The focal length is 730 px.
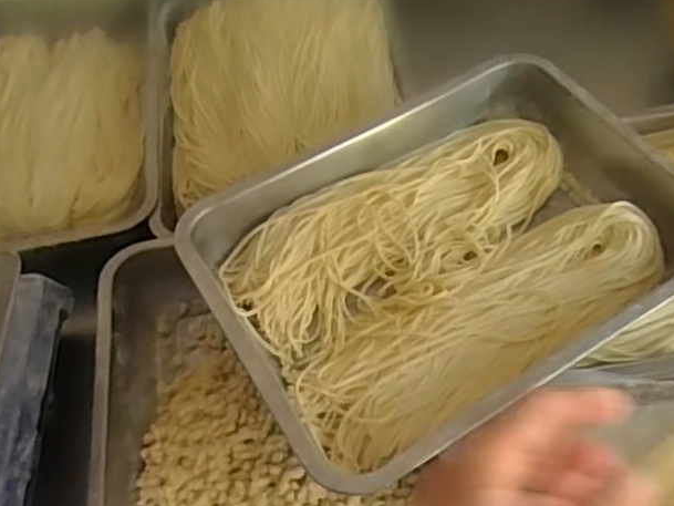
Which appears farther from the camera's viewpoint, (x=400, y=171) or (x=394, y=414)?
(x=400, y=171)

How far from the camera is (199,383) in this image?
26.20 inches

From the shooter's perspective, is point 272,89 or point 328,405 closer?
point 328,405

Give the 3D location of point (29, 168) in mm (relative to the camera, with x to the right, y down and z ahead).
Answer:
(-331, -91, 803)

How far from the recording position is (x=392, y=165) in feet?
2.259

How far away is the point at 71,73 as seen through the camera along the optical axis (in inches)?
35.76

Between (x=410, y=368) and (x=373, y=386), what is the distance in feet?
0.101

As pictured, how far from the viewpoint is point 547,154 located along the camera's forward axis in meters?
0.673

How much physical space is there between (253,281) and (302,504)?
7.21 inches

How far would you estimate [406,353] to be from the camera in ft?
1.830

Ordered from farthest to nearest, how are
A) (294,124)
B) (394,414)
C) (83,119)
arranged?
(83,119) → (294,124) → (394,414)

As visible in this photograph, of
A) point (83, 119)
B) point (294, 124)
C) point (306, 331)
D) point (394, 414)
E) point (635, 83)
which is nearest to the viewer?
point (394, 414)

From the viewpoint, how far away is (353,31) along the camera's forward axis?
32.59 inches

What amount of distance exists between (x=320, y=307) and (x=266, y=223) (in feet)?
0.300

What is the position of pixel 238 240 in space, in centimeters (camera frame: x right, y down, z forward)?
(-8.7, -1.1, 65.0)

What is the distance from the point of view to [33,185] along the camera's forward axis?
2.563ft

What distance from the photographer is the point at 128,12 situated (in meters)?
0.933

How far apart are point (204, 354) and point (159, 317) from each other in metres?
0.063

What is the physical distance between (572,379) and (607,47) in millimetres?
613

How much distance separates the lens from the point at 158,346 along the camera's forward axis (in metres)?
0.709

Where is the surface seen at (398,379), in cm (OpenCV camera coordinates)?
(4.7, 9.5, 54.7)

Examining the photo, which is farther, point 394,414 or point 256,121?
point 256,121

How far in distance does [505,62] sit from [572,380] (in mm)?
300
